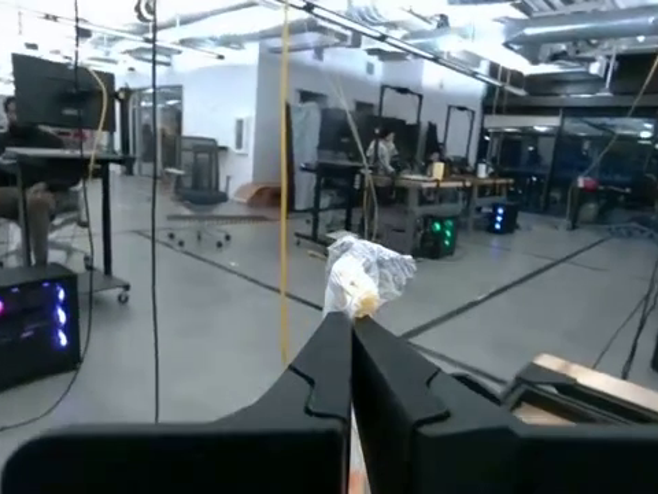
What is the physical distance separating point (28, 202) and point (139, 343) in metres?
1.158

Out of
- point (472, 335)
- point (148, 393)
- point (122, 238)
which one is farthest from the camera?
point (122, 238)

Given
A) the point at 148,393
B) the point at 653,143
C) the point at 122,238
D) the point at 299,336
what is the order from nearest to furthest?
the point at 148,393 < the point at 299,336 < the point at 122,238 < the point at 653,143

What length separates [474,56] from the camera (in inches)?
224.42

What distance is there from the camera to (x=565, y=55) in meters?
5.662

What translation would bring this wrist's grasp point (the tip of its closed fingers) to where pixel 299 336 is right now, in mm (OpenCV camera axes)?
(-185, 514, 2528)

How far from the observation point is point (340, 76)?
5647mm

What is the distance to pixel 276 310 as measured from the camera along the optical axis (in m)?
3.006

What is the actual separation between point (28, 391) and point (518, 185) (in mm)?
5908

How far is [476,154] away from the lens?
19.521 feet

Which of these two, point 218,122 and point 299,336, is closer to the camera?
point 299,336

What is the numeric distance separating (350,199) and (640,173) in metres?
3.919

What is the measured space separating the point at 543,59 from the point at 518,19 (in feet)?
2.553

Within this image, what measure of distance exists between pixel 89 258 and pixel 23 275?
121.7cm

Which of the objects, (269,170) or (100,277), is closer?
(100,277)

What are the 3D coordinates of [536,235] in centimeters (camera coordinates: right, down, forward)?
(275.7, -15.6, 605.3)

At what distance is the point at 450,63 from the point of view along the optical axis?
556.4 cm

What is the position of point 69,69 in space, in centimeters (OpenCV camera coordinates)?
(-138.6, -94.7, 228.7)

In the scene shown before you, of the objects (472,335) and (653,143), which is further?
(653,143)

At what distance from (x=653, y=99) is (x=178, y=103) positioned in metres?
5.864

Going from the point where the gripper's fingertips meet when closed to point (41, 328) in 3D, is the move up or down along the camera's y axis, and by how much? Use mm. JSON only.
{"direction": "down", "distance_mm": 347}

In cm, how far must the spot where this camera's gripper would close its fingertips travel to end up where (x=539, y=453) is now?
7.5

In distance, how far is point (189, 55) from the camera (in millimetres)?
5538

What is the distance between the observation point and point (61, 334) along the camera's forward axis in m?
1.986

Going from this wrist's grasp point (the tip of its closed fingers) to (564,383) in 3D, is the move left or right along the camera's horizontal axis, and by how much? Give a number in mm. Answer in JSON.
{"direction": "right", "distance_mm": 295}

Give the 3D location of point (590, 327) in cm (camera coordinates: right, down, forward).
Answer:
(182.9, 56.4, 319.2)

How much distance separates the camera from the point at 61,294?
1965mm
